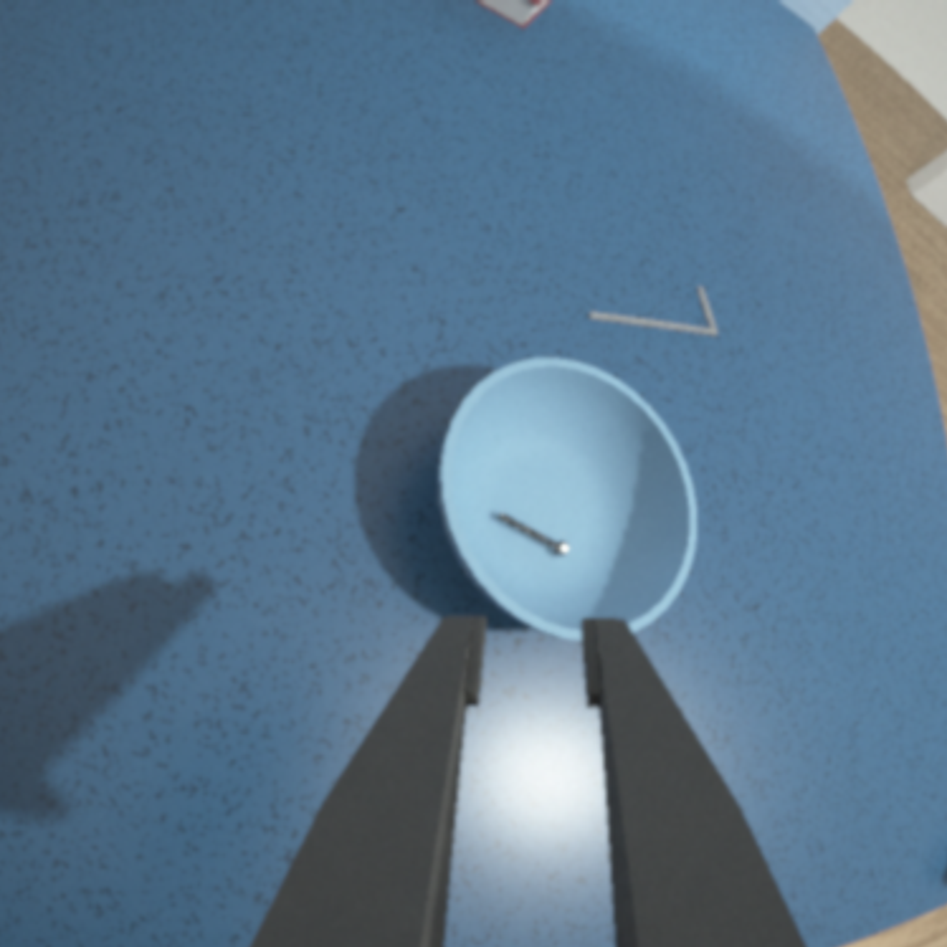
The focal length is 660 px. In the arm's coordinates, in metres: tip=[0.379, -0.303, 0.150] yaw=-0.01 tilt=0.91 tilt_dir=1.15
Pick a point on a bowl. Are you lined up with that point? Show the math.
Bowl: pixel (570, 489)
Where the gripper would land if lowered vertically: (390, 659)
Error right in the picture: about 0.061 m
Error up in the picture: about 0.065 m
Picture right, in the arm's axes = (cos(yaw), sin(yaw)) = (cos(-0.01), sin(-0.01)) = (1.000, -0.010)
Picture up, in the arm's axes = (-sin(yaw), cos(yaw)) = (0.010, 1.000)
Move = error right * picture right + error up * picture up = 0.061 * (1.000, -0.010) + 0.065 * (0.010, 1.000) = (0.062, 0.064) m
Target = tip + move = (0.379, -0.303) + (0.062, 0.064) = (0.441, -0.239) m
Length of the move = sqrt(0.062^2 + 0.064^2) = 0.089 m
Lined up (within 0.02 m)? 0.089 >= 0.02, so no
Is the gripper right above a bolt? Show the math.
Bolt: pixel (558, 548)
Where the gripper would land if lowered vertically: (390, 659)
Error right in the picture: about 0.055 m
Error up in the picture: about 0.041 m
Picture right, in the arm's axes = (cos(yaw), sin(yaw)) = (cos(-0.01), sin(-0.01)) = (1.000, -0.010)
Picture up, in the arm's axes = (-sin(yaw), cos(yaw)) = (0.010, 1.000)
Move = error right * picture right + error up * picture up = 0.055 * (1.000, -0.010) + 0.041 * (0.010, 1.000) = (0.055, 0.040) m
Target = tip + move = (0.379, -0.303) + (0.055, 0.040) = (0.434, -0.263) m
Length of the move = sqrt(0.055^2 + 0.040^2) = 0.068 m
Lined up (within 0.02 m)? 0.068 >= 0.02, so no
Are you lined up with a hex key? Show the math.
Hex key: pixel (664, 325)
Where the gripper would land if lowered vertically: (390, 659)
Error right in the picture: about 0.113 m
Error up in the picture: about 0.154 m
Picture right, in the arm's axes = (cos(yaw), sin(yaw)) = (cos(-0.01), sin(-0.01)) = (1.000, -0.010)
Picture up, in the arm's axes = (-sin(yaw), cos(yaw)) = (0.010, 1.000)
Move = error right * picture right + error up * picture up = 0.113 * (1.000, -0.010) + 0.154 * (0.010, 1.000) = (0.115, 0.153) m
Target = tip + move = (0.379, -0.303) + (0.115, 0.153) = (0.494, -0.150) m
Length of the move = sqrt(0.115^2 + 0.153^2) = 0.191 m
Lined up (within 0.02 m)? 0.191 >= 0.02, so no
